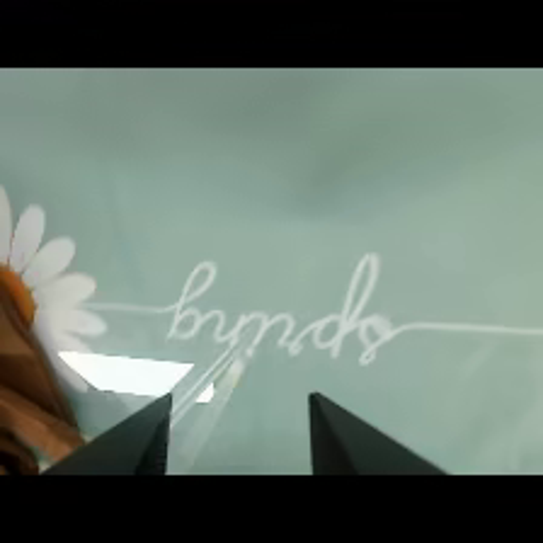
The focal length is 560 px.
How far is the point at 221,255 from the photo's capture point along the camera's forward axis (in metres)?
0.232

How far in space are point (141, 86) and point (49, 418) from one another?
177 mm

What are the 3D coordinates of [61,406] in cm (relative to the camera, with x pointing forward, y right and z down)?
(29.7, -9.3, 5.6)

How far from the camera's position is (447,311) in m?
0.201

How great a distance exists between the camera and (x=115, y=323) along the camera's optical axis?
273 millimetres

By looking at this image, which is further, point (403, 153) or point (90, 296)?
point (90, 296)

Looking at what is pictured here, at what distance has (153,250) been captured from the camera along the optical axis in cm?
24.5

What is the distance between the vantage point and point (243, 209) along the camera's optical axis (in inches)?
8.63

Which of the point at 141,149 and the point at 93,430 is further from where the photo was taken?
the point at 93,430

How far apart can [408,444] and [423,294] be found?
2.73 inches

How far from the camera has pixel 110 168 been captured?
0.236m

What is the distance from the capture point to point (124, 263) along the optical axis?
0.254 meters

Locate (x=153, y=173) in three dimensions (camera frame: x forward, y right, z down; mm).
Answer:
(228, -34, -53)

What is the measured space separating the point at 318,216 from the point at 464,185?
0.051 meters

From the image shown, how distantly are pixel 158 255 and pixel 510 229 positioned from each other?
0.454ft

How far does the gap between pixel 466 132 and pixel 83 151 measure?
15.2 cm

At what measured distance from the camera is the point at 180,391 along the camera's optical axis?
27.5 cm

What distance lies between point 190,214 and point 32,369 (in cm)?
12.8

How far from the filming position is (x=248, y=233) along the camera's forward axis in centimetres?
22.3

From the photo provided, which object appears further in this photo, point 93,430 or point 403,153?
point 93,430

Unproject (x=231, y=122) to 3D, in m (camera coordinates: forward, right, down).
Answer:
(0.206, -0.002, -0.067)
